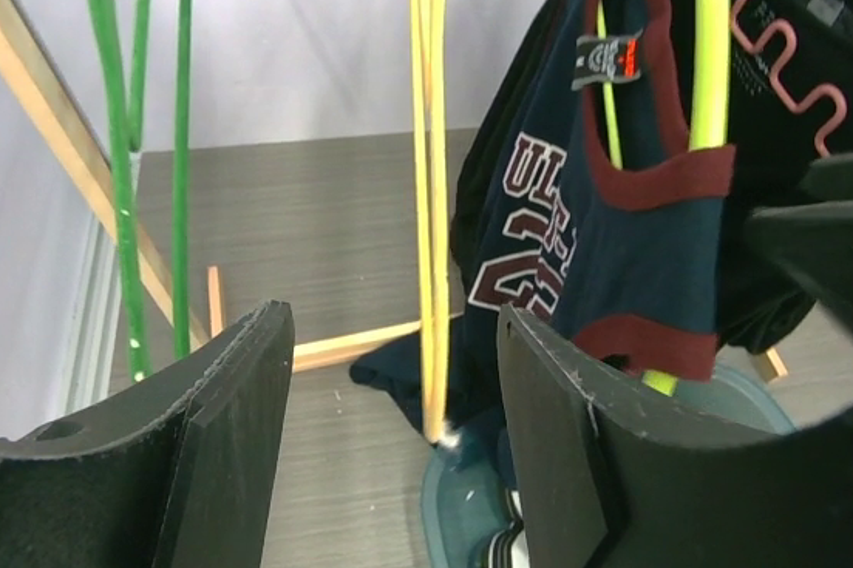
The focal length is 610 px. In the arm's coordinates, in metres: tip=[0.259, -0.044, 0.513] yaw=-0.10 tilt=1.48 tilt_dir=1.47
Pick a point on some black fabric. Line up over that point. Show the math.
Black fabric: pixel (847, 54)
Spot straight below the gripper: (389, 565)
Error right in the image ≈ 0.239 m
Error up in the image ≈ 0.189 m
Image right, in the arm's axes = (cos(yaw), sin(yaw)) = (cos(-0.10), sin(-0.10)) = (0.995, -0.100)
Image up, in the arm's axes = (-sin(yaw), cos(yaw)) = (0.100, 0.995)
Move = error right × image right + error up × image up = 0.239 × (0.995, -0.100) + 0.189 × (0.100, 0.995) = (0.257, 0.164) m
Target = tip + move = (0.259, -0.044) + (0.257, 0.164) = (0.516, 0.120) m
Length of the move = √(0.257² + 0.164²) = 0.305 m
Lined up before the move (within 0.02 m)? 0.305 ≥ 0.02, so no
